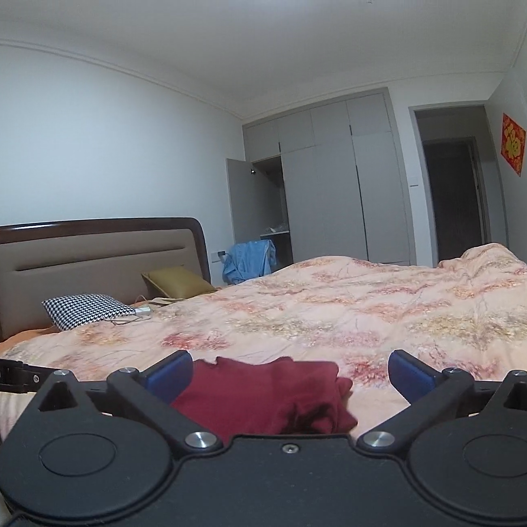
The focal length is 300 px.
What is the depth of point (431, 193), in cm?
271.6
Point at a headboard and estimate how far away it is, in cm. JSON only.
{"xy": [65, 264], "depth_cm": 137.4}
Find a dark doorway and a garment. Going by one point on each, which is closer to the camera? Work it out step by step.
Dark doorway: pixel (450, 159), depth: about 371.0 cm
Garment: pixel (247, 260), depth: about 299.7 cm
Comparison: 299.7 < 371.0
Answer: garment
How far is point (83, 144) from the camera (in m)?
1.64
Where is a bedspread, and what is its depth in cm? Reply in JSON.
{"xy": [484, 313], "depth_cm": 60.8}
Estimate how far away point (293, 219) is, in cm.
334.3
